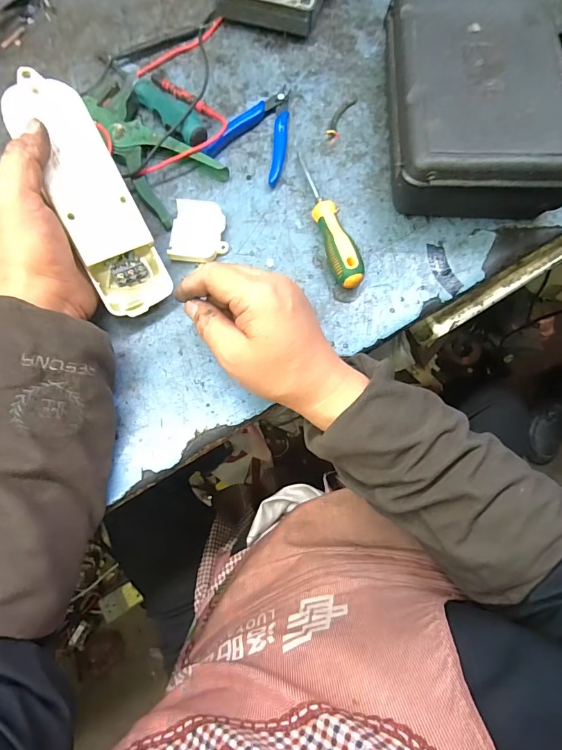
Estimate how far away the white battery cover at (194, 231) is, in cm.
38.4
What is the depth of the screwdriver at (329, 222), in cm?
38.2
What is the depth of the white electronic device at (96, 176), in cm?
32.3
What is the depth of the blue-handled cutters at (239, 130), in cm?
41.4
